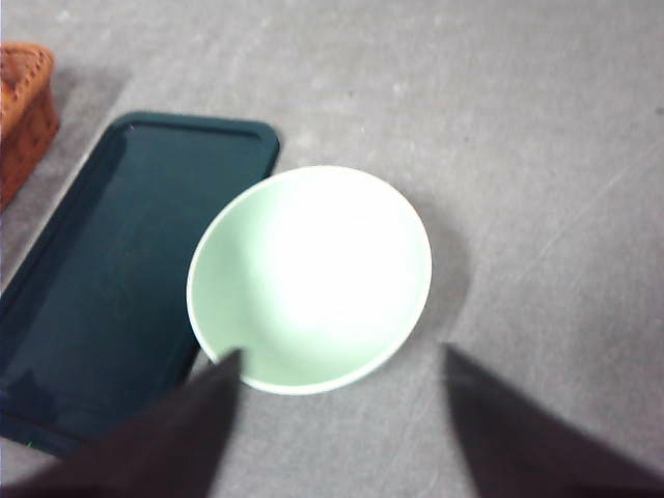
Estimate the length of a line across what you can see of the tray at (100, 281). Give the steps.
Real size ~ 26.4 cm
Opposite edges: (47, 451), (185, 117)
Apparent size = sqrt((185 - 47)**2 + (451 - 117)**2) = 361 px
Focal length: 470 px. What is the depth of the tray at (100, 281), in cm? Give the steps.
Depth = focal length * real size / apparent size = 470 * 26.4 / 361 = 34.4 cm
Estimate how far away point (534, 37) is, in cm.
38.3
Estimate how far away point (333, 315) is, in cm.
30.0
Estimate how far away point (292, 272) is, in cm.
32.1
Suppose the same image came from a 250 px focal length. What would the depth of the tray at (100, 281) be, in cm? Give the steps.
Depth = focal length * real size / apparent size = 250 * 26.4 / 361 = 18.3 cm
